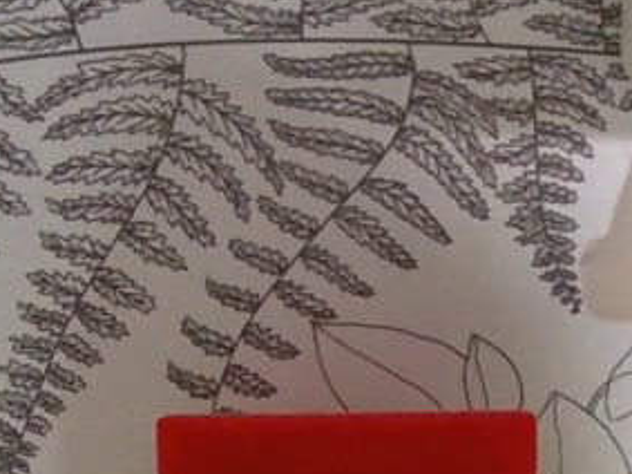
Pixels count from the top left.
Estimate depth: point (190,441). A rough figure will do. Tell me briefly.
Somewhere near 7 cm.
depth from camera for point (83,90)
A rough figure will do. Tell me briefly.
Estimated at 10 cm.
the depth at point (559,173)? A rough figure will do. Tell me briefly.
Somewhere near 10 cm.
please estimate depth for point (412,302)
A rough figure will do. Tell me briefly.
Approximately 10 cm.
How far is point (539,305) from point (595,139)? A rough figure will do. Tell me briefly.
Best guess: 2 cm.
